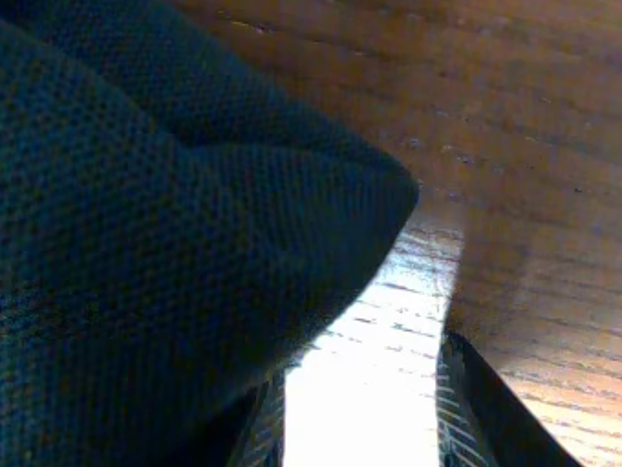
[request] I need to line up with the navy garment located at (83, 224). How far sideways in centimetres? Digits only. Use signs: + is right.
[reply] -2.4
